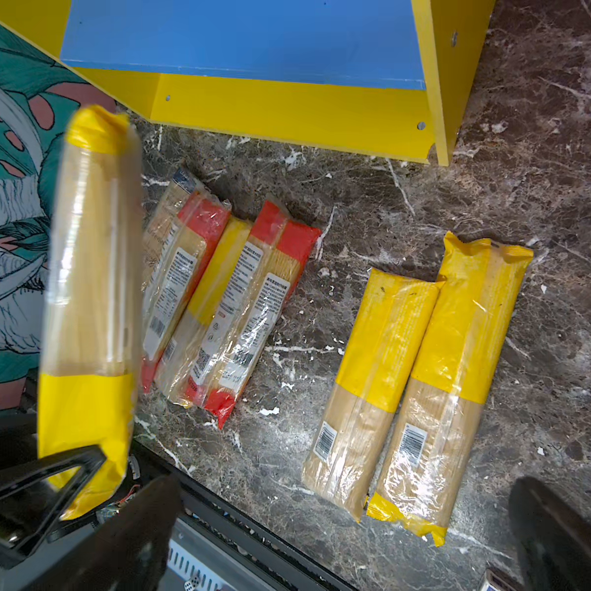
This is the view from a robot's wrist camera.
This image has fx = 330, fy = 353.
**Checking alignment with the white label at x=180, y=269: does the arm go left or right?**
left

**What distance along the pointing axis separates the jaws from the white label at x=180, y=269?**
37.1 cm

